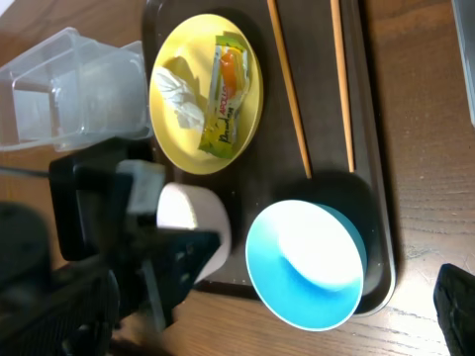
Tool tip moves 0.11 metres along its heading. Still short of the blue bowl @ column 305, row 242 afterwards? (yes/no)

yes

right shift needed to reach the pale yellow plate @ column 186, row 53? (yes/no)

no

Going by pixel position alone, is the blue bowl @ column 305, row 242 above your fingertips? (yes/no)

Yes.

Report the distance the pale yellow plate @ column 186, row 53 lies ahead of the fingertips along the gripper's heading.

0.35 metres or so.

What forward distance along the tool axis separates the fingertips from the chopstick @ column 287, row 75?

0.27 metres in the pointing direction.

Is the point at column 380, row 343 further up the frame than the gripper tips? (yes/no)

No.

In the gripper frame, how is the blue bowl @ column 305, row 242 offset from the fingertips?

The gripper should go 0.03 metres right, 0.13 metres down and 0.20 metres forward.

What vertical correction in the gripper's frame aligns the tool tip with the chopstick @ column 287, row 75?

Go 0.03 metres up.

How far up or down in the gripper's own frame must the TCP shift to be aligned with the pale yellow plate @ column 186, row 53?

Shift 0.04 metres up.

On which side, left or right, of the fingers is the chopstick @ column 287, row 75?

Looks like right.

